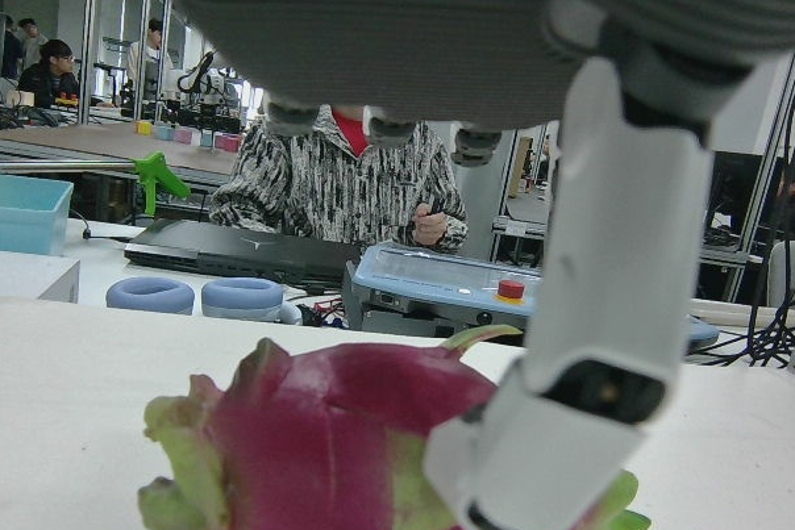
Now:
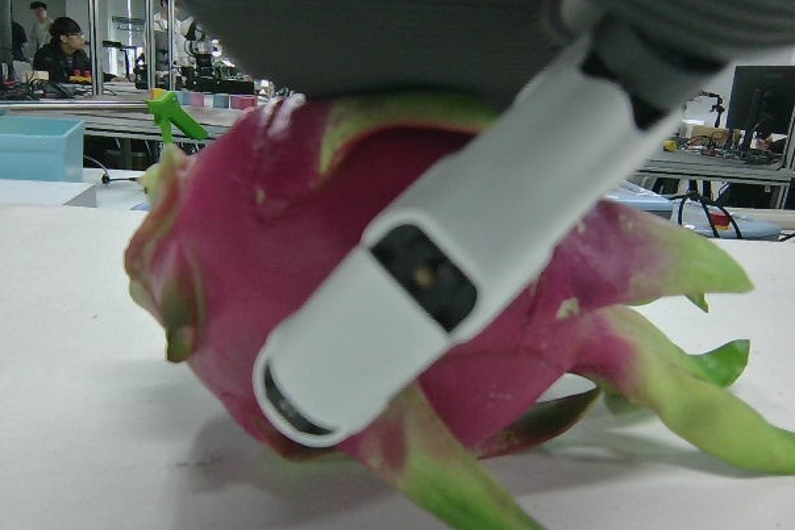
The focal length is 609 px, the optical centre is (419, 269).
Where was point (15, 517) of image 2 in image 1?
out of view
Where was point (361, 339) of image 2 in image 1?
out of view
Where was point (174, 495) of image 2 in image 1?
out of view
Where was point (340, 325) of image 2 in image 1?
out of view
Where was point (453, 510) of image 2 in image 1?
out of view
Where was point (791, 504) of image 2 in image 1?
out of view
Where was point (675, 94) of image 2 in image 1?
on the gripper
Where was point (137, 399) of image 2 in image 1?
out of view
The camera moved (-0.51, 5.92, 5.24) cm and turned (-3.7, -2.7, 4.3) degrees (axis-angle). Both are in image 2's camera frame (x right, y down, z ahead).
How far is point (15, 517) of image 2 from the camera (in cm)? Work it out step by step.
In image 1: out of view, so can't triangulate
Estimated depth ≈ 14.3 cm
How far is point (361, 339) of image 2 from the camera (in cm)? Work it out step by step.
In image 1: out of view, so can't triangulate
Estimated depth ≈ 7.8 cm
